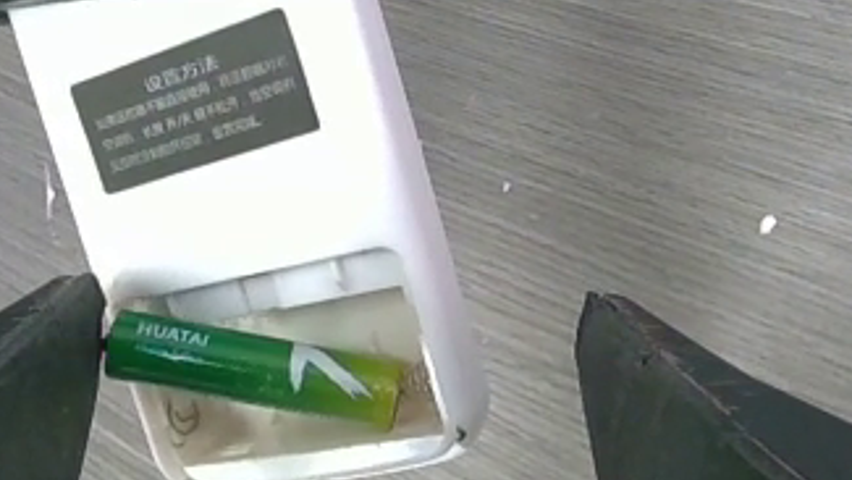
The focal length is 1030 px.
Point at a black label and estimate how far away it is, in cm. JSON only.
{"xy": [221, 98], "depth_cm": 14.2}
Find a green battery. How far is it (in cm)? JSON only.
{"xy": [250, 368], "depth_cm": 14.6}
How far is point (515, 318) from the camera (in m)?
0.321
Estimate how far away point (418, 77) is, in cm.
35.4
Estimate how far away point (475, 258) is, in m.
0.331
